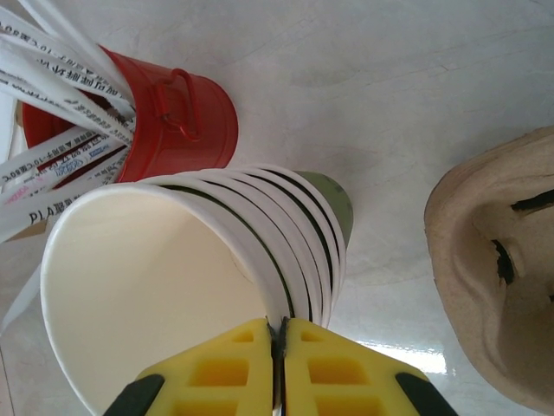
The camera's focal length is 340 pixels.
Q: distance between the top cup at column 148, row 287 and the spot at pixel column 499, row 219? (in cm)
Straight line: 16.7 cm.
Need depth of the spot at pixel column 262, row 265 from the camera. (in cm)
Approximately 8.8 cm.
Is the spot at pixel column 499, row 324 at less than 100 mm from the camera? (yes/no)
No
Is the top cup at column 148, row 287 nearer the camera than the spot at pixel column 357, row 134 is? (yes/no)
Yes
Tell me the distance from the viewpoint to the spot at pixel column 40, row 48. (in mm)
169 mm or so.
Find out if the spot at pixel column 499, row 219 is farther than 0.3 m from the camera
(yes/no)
No
